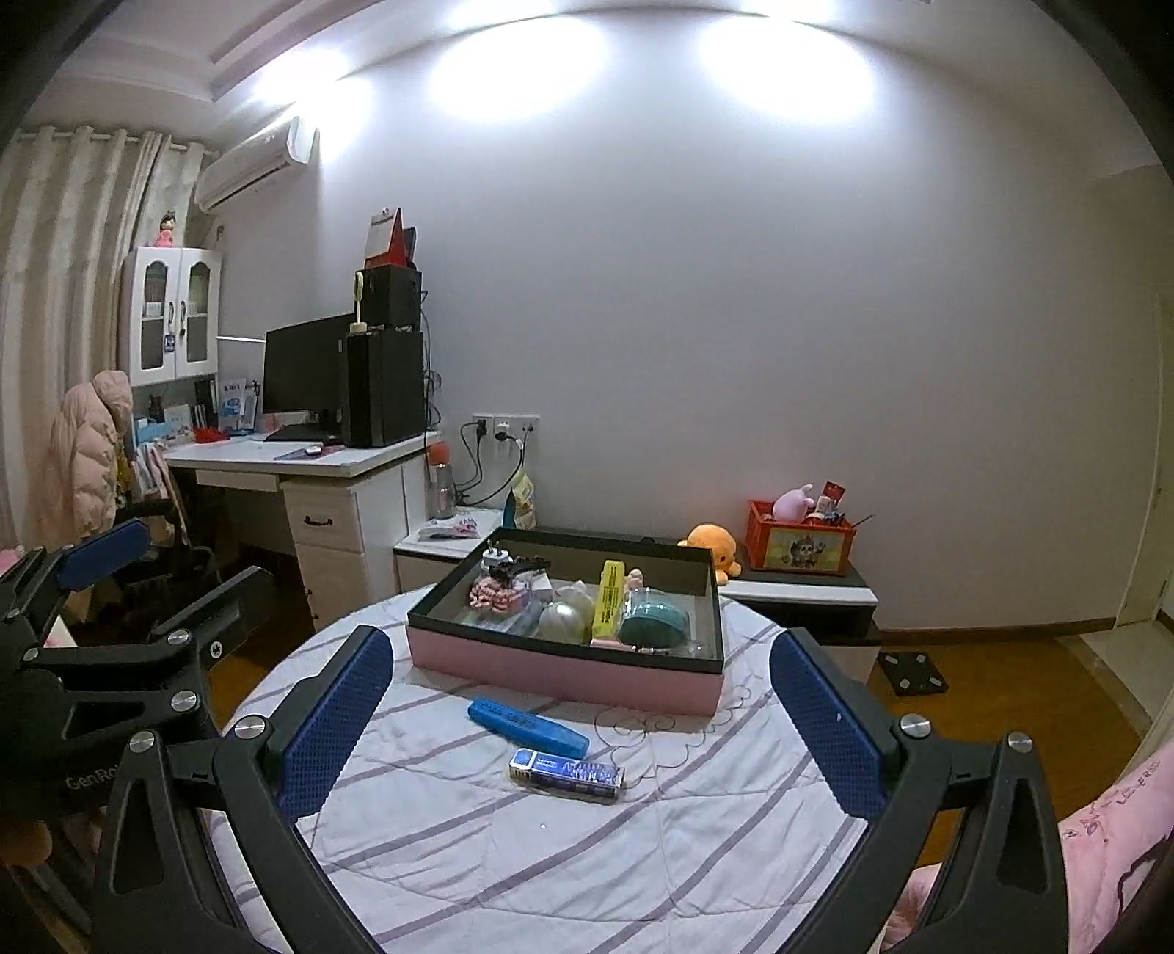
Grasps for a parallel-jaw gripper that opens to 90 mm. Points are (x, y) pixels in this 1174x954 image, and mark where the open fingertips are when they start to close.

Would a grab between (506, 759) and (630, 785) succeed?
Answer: Yes

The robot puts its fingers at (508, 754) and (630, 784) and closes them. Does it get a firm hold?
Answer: Yes

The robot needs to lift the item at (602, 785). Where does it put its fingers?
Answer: [[504, 765], [630, 780]]

